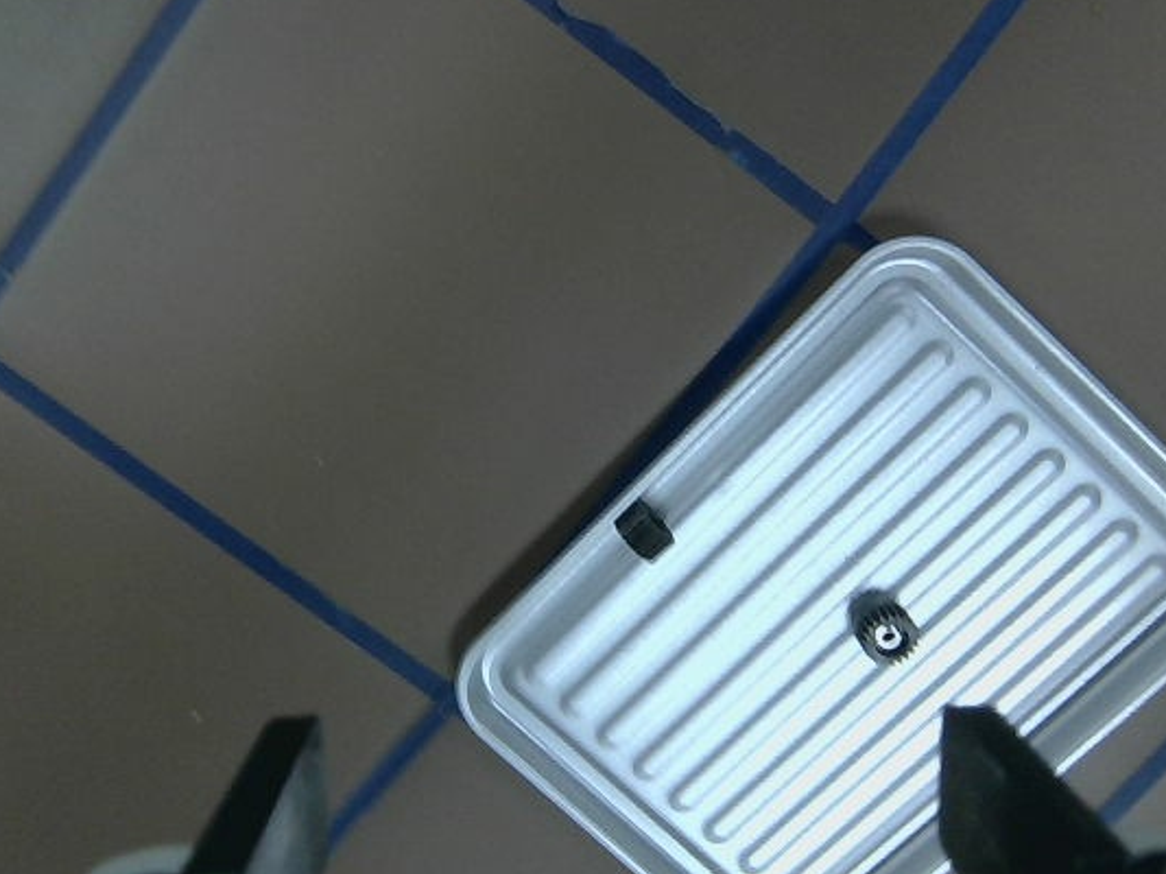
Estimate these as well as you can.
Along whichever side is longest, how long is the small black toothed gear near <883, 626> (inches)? 1 inch
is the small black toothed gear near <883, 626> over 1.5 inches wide No
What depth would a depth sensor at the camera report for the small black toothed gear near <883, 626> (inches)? 15 inches
